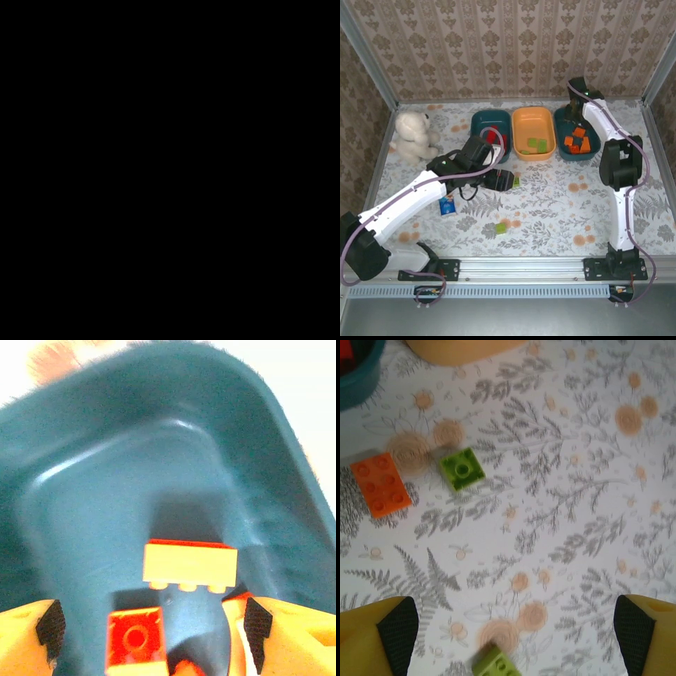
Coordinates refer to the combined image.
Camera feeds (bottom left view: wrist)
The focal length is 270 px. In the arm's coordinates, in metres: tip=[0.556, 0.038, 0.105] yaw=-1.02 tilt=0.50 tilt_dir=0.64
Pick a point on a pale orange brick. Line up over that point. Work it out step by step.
Pale orange brick: at (189, 564)
Going straight down, the gripper lands at: (157, 582)
Offset right in the picture ≈ 0.017 m
Offset up in the picture ≈ 0.008 m
Picture right, in the arm's axes = (cos(yaw), sin(yaw)) = (cos(-1.02), sin(-1.02)) = (0.523, -0.852)
Picture up, in the arm's axes = (-sin(yaw), cos(yaw)) = (0.852, 0.523)
Move = offset right × picture right + offset up × picture up = 0.017 × (0.523, -0.852) + 0.008 × (0.852, 0.523) = (0.016, -0.010) m
Goal = tip + move = (0.556, 0.038) + (0.016, -0.010) = (0.572, 0.028) m
Distance to move = √(0.016² + (-0.010)²) = 0.019 m
Lined up before the move (within 0.02 m)? 0.019 < 0.02, so yes
